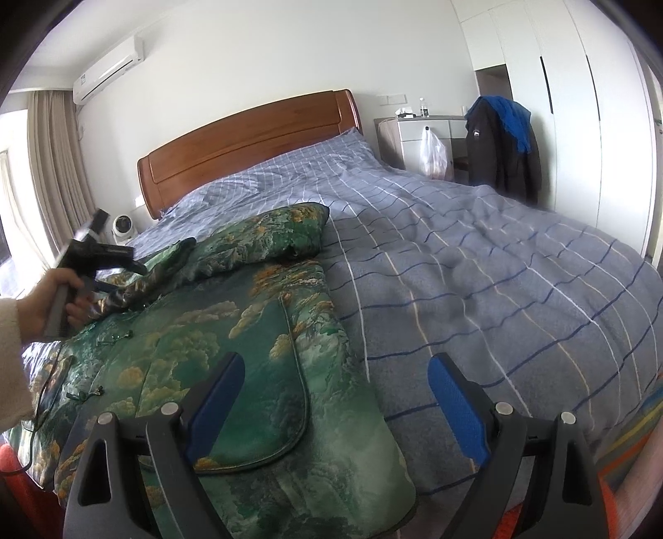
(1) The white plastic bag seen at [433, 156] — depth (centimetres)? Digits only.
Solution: 131.0
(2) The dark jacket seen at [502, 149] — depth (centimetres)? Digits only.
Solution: 101.2
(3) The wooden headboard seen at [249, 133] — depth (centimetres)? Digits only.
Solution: 145.0
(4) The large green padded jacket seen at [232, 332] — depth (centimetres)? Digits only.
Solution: 19.4
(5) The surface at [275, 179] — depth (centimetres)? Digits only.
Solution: 127.8
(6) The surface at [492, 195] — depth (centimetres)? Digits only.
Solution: 39.1
